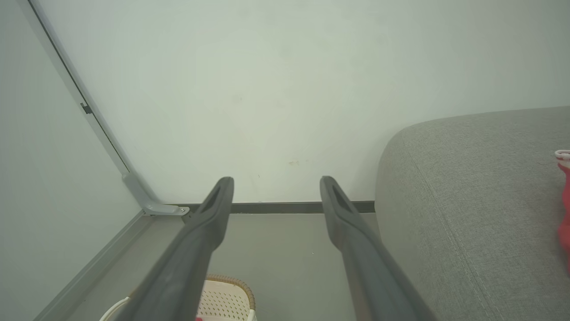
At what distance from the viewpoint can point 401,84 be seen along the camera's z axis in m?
0.478

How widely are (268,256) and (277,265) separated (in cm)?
4.4

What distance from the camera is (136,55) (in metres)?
0.551

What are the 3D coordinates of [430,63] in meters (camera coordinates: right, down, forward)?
(0.306, -0.246, 0.442)

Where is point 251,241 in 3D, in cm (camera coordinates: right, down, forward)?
(-11.5, 20.7, 69.9)

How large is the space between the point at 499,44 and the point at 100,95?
1040mm

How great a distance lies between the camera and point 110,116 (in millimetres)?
677

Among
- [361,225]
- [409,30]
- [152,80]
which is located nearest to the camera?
[361,225]

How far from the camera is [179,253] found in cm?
6.7

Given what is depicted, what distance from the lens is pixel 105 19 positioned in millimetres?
510

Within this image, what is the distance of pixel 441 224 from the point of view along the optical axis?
9.89 inches

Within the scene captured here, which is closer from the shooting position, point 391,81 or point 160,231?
point 391,81

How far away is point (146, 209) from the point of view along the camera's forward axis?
817 mm

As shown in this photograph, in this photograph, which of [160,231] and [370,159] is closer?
[370,159]

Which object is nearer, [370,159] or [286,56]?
[286,56]

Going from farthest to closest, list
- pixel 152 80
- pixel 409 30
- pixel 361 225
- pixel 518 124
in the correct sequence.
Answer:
pixel 152 80, pixel 409 30, pixel 518 124, pixel 361 225

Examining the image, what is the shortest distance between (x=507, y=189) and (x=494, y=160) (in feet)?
0.198

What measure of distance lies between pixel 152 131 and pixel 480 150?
819 mm

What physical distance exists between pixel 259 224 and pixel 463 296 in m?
0.626

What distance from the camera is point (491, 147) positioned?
11.70 inches

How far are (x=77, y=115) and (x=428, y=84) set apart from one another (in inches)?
38.27

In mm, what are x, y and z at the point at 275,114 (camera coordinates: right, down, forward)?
(-30, -172, 578)

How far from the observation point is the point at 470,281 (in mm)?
194
